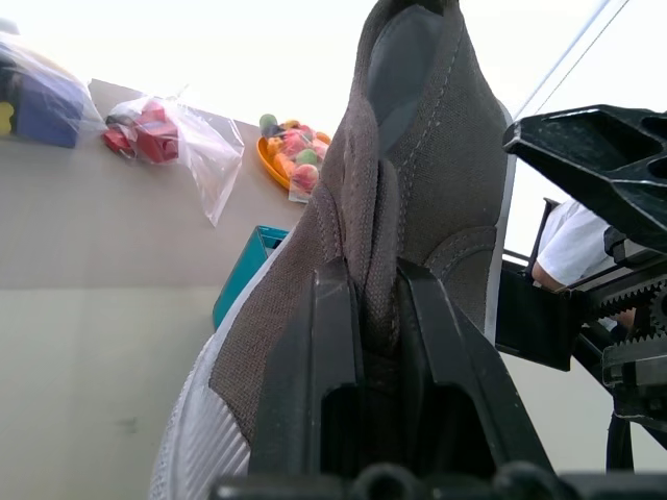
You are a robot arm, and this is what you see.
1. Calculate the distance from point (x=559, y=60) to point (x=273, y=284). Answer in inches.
That's roughly 52.1 inches.
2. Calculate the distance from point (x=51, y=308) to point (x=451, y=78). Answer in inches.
That's roughly 10.7 inches.
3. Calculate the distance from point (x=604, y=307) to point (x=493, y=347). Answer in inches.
That's roughly 4.1 inches.
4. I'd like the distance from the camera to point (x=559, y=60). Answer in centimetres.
I'd estimate 112.7 centimetres.
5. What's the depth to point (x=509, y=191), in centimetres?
Estimated at 13.5 centimetres.
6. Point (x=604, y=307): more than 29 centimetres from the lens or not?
No
